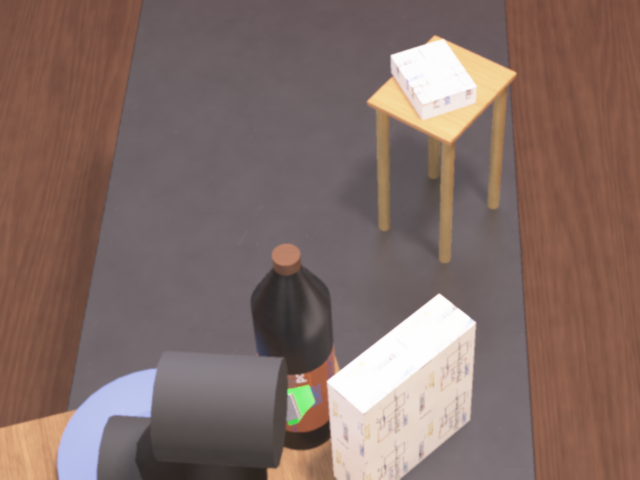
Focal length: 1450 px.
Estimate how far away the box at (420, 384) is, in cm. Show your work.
Physical size ≈ 20.2 cm
Endpoints: (333, 453), (473, 344)
Apparent size = √((473 - 333)² + (453 - 344)²) = 177 px
Depth = focal length · physical size / apparent size = 1450 · 20.2 / 177 = 165.5 cm
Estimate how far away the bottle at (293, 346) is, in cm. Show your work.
Physical size ≈ 8.5 cm
Endpoints: (257, 351), (333, 342)
Apparent size = √((333 - 257)² + (351 - 342)²) = 77 px
Depth = focal length · physical size / apparent size = 1450 · 8.5 / 77 = 160.1 cm
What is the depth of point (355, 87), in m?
2.135
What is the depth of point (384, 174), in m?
1.867
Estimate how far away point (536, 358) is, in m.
2.957
